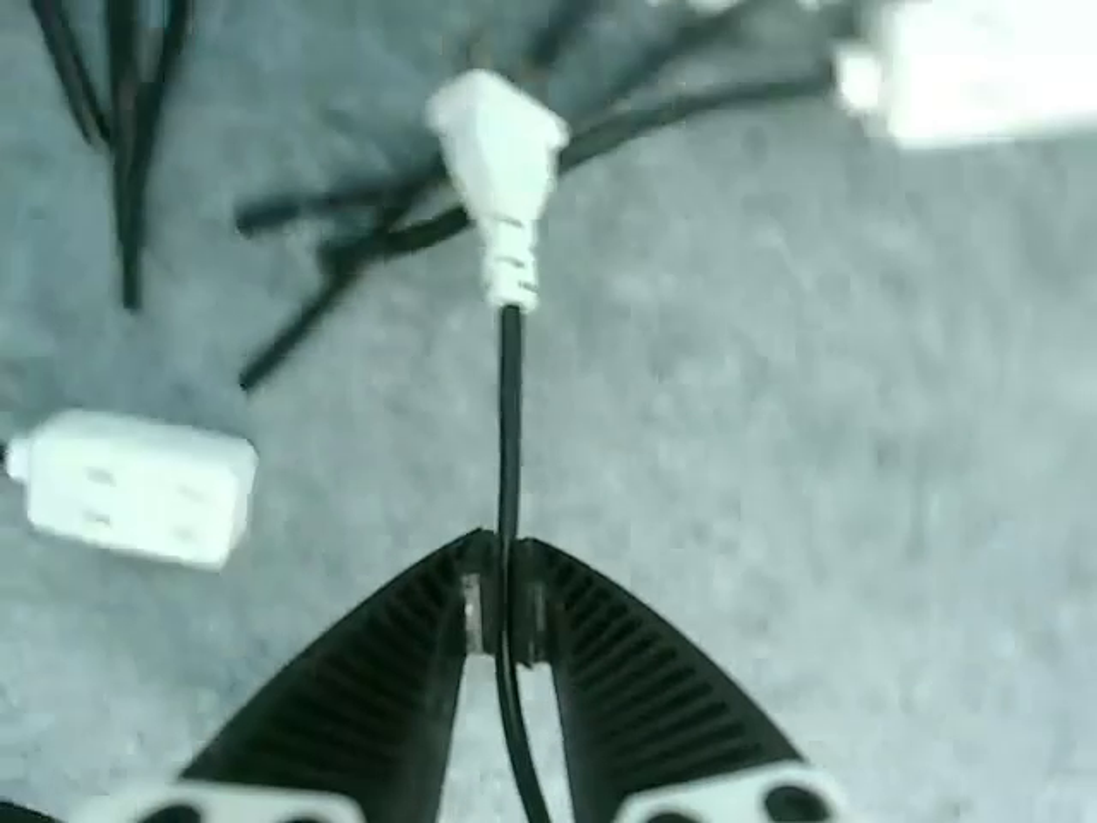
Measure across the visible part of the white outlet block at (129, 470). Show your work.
Actual size ~ 3.4 cm
Edge pixels: (113, 549), (140, 416)
Apparent size = sqrt((140 - 113)**2 + (549 - 416)**2) = 136 px
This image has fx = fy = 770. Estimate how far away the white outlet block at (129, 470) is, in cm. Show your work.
Depth = focal length * actual size / apparent size = 770 * 3.4 / 136 = 19.2 cm
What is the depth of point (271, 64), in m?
0.164
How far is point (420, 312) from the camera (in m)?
0.188
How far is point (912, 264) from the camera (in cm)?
18.4
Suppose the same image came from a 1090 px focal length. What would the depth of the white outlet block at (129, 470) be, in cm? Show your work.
Depth = focal length * actual size / apparent size = 1090 * 3.4 / 136 = 27.2 cm
